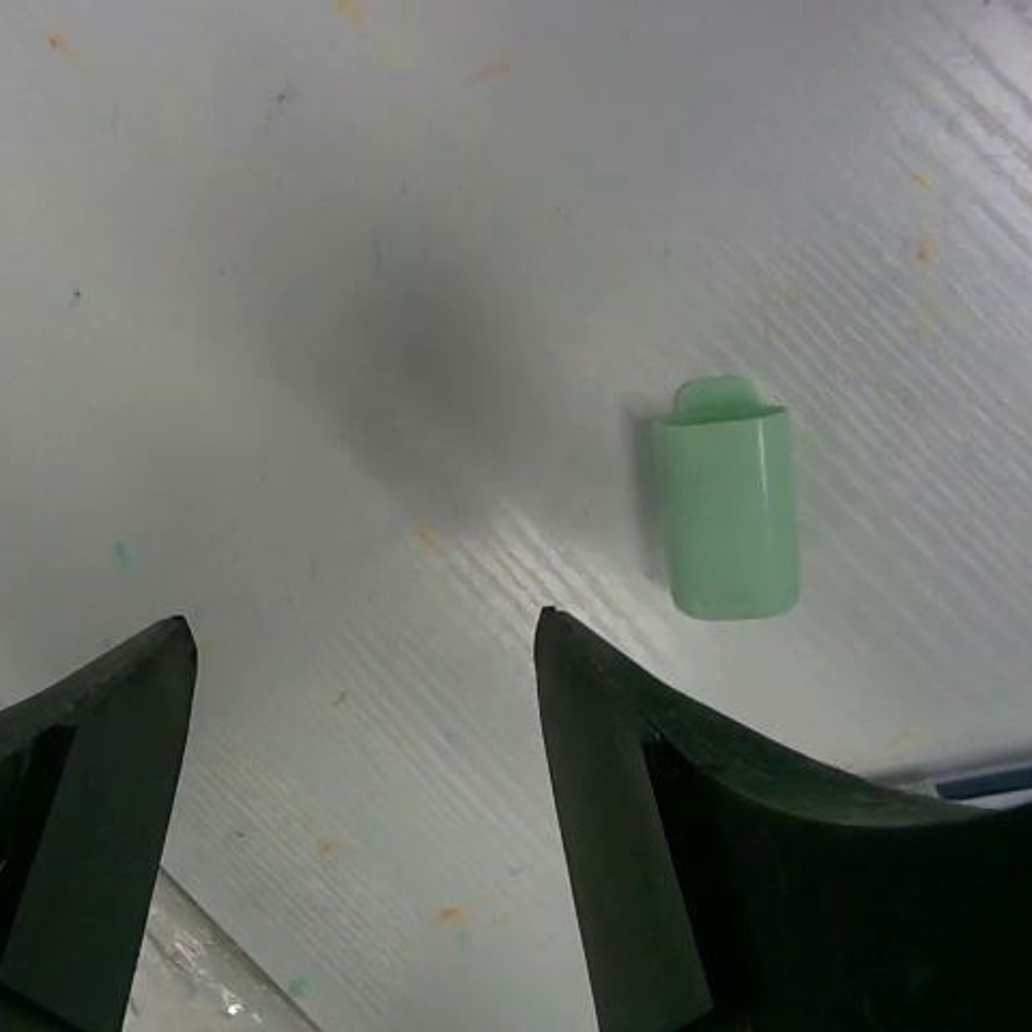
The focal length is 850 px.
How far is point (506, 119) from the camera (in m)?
0.162
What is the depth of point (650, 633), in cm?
18.5
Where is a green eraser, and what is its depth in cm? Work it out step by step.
Pixel: (725, 461)
Endpoints: (719, 377), (736, 617)
Size in pixels = √((736 − 719)² + (617 − 377)²) = 241 px
True size ≈ 5.0 cm
Depth = focal length × true size ÷ size in pixels = 850 × 5.0 ÷ 241 = 17.6 cm
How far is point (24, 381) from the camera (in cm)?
21.9
